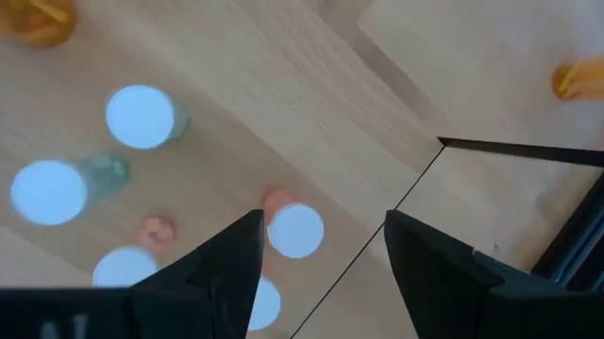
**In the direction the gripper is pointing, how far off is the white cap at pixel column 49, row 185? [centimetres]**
1.5

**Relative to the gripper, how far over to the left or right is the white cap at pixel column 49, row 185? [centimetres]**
left by 11.1

